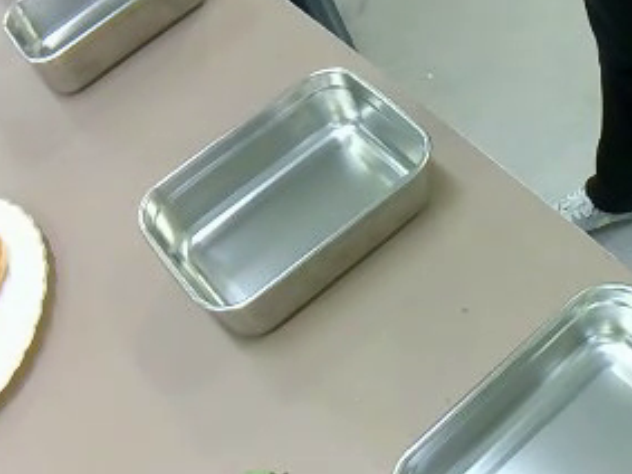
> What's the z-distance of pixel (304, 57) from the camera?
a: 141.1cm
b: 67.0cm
b
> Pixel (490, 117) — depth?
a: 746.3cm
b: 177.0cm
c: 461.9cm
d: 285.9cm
b
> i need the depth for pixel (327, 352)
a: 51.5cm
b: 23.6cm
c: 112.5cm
a
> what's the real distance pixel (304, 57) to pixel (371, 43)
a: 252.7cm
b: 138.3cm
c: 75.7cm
b
